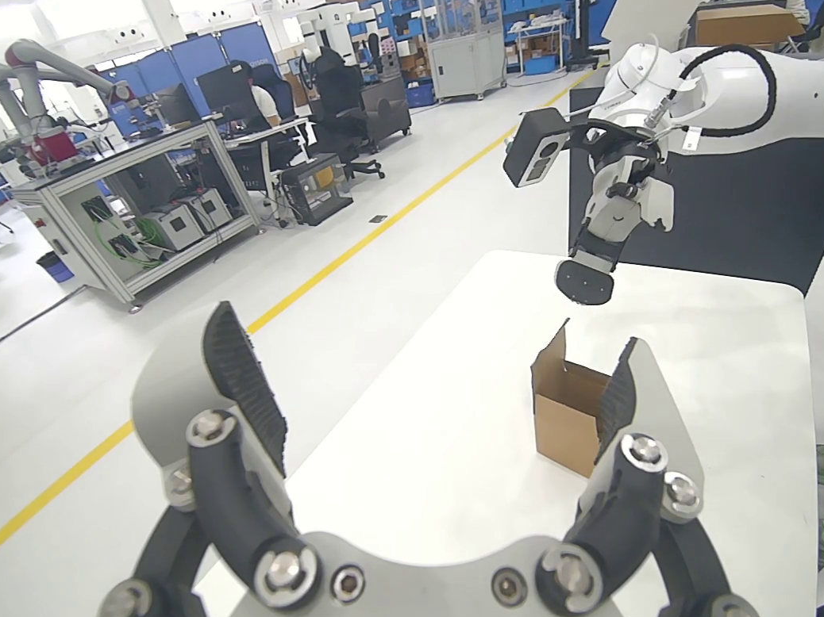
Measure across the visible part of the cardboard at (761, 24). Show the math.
Actual size ≈ 23.8 cm
Edges: (695, 24), (800, 24)
Size in the image = 800 − 695 = 105 px
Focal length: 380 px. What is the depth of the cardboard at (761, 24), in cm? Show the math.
Depth = focal length × actual size / size in the image = 380 × 23.8 / 105 = 86.1 cm
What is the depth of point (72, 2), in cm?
472.3
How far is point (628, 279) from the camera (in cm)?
72.5
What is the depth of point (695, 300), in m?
0.642
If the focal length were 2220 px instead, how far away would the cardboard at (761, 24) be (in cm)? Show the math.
Depth = focal length × actual size / size in the image = 2220 × 23.8 / 105 = 503.2 cm
